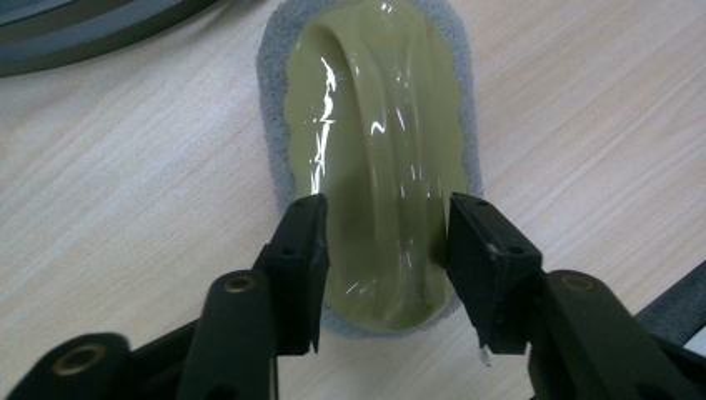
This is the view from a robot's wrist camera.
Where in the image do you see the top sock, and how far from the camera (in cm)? no top sock in view
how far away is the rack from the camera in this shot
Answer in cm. not in frame
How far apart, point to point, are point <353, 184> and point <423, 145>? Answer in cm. 2.3 cm
